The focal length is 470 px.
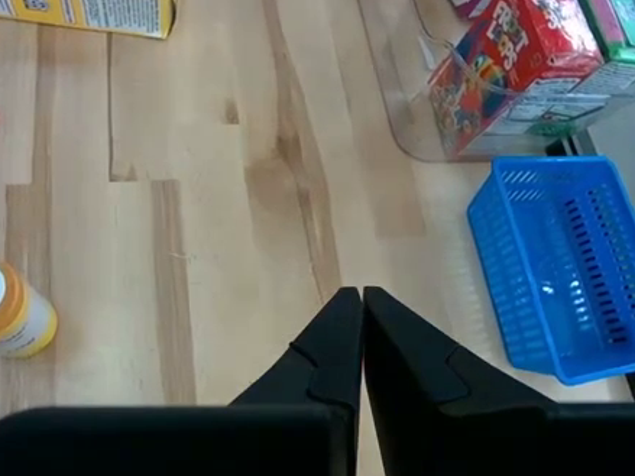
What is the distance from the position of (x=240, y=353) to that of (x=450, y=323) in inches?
5.83

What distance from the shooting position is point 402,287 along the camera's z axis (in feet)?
1.091

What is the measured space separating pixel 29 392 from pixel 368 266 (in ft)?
0.700

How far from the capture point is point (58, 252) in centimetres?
27.9

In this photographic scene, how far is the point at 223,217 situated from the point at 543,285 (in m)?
0.250

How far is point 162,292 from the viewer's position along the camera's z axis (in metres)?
0.288

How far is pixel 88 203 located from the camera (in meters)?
0.294

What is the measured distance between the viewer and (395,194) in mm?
359

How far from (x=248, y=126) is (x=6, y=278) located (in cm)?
19.5

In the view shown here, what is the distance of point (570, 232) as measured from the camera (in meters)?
0.380

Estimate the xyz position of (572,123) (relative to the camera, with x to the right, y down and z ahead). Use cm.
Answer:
(20.4, -9.2, 37.2)

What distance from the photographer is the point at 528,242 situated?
0.376 meters

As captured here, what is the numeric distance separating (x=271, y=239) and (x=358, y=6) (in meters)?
0.243

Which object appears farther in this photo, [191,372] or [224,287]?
[224,287]

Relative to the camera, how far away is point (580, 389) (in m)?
0.344

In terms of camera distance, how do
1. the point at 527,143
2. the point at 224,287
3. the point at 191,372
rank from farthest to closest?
the point at 527,143
the point at 224,287
the point at 191,372

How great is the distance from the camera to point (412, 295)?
0.332 meters

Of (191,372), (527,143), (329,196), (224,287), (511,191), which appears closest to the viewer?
(191,372)

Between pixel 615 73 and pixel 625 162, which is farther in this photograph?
pixel 625 162

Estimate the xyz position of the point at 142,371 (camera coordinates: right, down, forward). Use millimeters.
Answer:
(-99, 76, 269)

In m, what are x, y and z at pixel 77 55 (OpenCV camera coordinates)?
(-0.167, -0.127, 0.327)

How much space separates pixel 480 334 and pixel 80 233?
0.275 m
